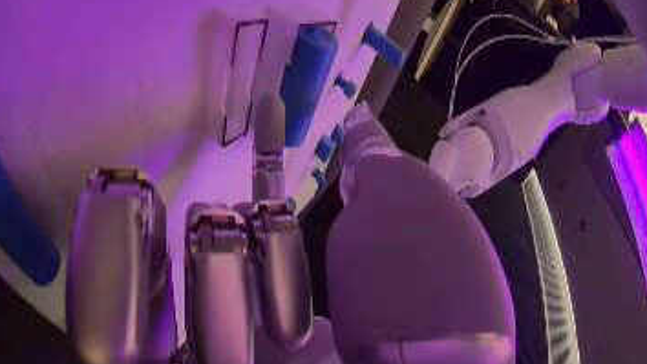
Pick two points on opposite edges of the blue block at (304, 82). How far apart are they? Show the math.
Physical size ~ 2.4 cm
Endpoints: (284, 76), (324, 89)
Apparent size = sqrt((324 - 284)**2 + (89 - 76)**2) = 42 px
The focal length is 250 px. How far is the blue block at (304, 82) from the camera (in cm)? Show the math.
Distance from the camera = focal length * physical size / apparent size = 250 * 2.4 / 42 = 14.3 cm
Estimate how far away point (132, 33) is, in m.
0.065
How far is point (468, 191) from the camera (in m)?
0.327
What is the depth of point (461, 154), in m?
0.318
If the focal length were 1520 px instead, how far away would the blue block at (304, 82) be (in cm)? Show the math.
Distance from the camera = focal length * physical size / apparent size = 1520 * 2.4 / 42 = 86.9 cm
